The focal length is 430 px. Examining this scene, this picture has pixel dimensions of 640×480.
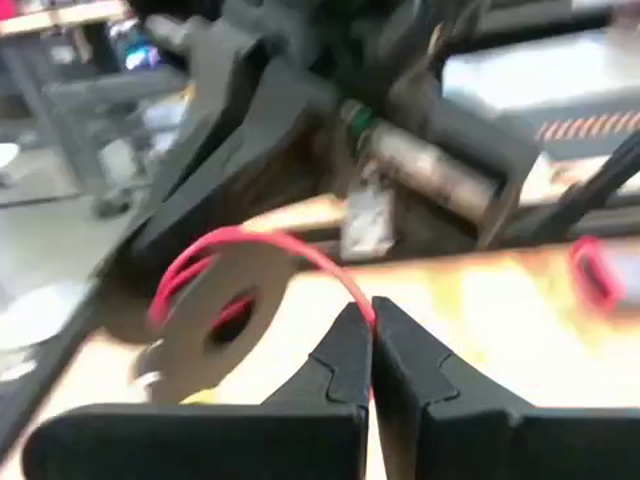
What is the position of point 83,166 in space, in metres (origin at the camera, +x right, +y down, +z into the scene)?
(-1.217, -0.381, 2.245)

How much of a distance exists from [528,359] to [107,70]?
258.6 centimetres

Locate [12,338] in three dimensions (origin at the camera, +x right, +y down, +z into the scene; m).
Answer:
(-1.119, 0.357, 1.585)

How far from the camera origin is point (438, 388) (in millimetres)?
61

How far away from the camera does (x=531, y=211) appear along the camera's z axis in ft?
1.531

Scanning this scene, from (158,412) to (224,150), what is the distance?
123 millimetres

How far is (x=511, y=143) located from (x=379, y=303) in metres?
0.070

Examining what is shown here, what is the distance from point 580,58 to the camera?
3.227 metres

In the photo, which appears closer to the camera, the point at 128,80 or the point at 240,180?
the point at 240,180

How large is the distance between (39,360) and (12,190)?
3081 mm

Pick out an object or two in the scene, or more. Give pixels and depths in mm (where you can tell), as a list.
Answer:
- reddish-orange cord (352, 287)
- reel (215, 320): 152 mm

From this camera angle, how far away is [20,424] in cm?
36.7

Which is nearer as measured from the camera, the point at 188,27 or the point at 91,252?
the point at 188,27

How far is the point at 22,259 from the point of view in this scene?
6.981ft

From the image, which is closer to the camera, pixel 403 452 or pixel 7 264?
pixel 403 452

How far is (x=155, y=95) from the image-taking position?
1975mm

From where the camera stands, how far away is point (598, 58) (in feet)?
10.381

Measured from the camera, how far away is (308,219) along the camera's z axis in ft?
1.863
